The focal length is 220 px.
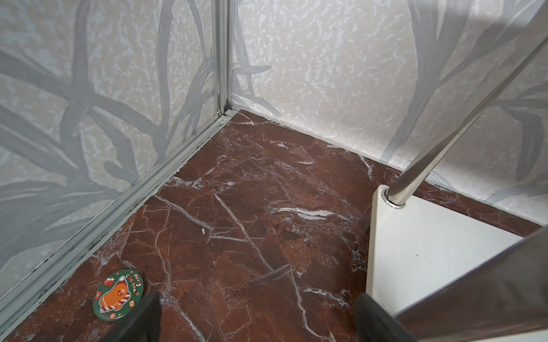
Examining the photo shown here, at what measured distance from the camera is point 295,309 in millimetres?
255

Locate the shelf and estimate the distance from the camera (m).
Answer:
(426, 251), 0.259 m

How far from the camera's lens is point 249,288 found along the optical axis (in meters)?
0.262

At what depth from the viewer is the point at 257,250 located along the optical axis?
0.295 meters

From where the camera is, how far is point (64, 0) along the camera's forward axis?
0.224 metres

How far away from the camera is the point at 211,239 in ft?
0.966

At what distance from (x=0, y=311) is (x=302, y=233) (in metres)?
0.371

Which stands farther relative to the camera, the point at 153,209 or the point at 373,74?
the point at 373,74

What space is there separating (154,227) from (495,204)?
615 millimetres

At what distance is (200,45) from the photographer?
436mm

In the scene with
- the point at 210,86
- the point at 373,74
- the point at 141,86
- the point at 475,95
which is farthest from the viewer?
the point at 210,86

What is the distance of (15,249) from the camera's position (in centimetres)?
24.9

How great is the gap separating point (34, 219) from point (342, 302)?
39.2 cm

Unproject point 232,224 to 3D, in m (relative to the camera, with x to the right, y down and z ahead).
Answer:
(-0.059, 0.072, 0.315)

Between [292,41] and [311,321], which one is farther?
[292,41]

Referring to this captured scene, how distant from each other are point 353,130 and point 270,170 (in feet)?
0.699

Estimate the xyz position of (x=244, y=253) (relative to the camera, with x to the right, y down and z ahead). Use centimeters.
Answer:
(-3.9, 10.2, 28.9)

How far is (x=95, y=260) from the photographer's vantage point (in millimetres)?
250
